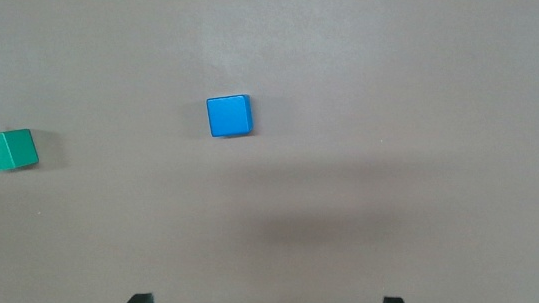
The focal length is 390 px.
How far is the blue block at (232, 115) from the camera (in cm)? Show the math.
Physical span ≈ 5.5 cm
Endpoints: (209, 118), (251, 113)
Span in the image = sqrt((251 - 209)^2 + (118 - 113)^2) = 42 px
Depth = focal length * physical span / span in the image = 390 * 5.5 / 42 = 51.1 cm
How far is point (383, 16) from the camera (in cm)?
51.9
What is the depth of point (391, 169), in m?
0.56
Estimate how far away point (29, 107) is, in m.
0.55
